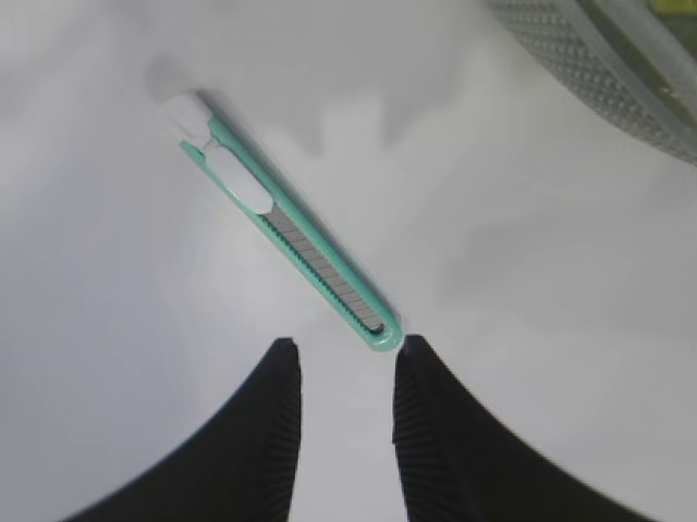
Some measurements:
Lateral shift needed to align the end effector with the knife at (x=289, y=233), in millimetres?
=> 19 millimetres left
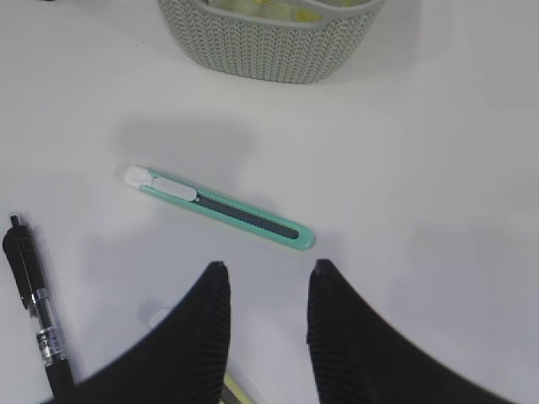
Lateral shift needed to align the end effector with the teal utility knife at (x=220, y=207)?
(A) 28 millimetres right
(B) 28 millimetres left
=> (B) 28 millimetres left
